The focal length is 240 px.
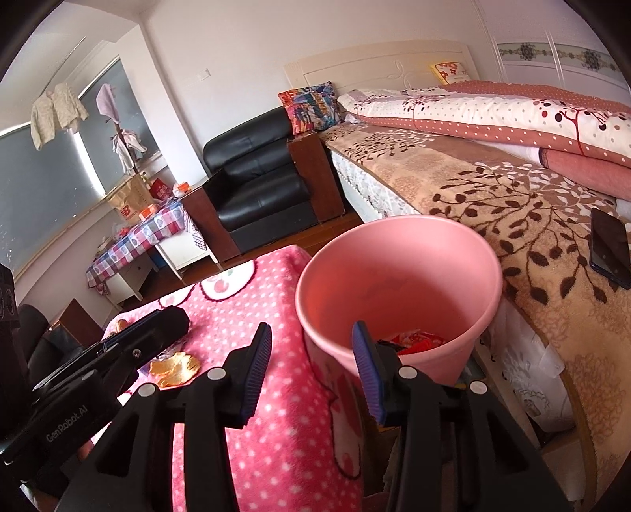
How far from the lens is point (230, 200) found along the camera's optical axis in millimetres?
1423

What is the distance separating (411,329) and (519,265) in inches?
9.45

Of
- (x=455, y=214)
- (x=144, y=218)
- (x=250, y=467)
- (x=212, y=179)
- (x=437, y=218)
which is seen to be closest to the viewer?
(x=250, y=467)

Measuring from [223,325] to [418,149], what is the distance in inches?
24.83

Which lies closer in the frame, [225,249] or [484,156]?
[484,156]

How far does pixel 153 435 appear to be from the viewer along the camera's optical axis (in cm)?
4.5

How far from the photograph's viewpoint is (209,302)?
386mm

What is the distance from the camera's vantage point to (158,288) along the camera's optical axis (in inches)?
68.82

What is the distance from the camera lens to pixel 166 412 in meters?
0.06

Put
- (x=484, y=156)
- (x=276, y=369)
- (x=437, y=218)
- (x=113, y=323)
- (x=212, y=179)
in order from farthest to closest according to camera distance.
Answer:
(x=212, y=179)
(x=113, y=323)
(x=484, y=156)
(x=437, y=218)
(x=276, y=369)

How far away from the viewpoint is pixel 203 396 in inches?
2.53

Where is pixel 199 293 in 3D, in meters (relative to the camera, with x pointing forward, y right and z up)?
(0.410, -0.208, -0.048)

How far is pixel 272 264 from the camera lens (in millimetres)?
385

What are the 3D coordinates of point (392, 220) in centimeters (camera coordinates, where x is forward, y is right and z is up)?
(32.3, 11.1, 6.6)

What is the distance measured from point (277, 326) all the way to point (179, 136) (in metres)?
2.04

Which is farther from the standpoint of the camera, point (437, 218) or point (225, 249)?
point (225, 249)

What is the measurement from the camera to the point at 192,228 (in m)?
1.39

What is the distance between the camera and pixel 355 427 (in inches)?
11.32

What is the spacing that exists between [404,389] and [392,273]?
1.021 feet

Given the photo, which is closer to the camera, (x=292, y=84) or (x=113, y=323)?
(x=113, y=323)

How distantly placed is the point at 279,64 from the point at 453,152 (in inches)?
68.33

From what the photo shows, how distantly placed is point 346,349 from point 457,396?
0.13 m

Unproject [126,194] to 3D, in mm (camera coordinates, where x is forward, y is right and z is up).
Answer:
(1471, -1521, 590)
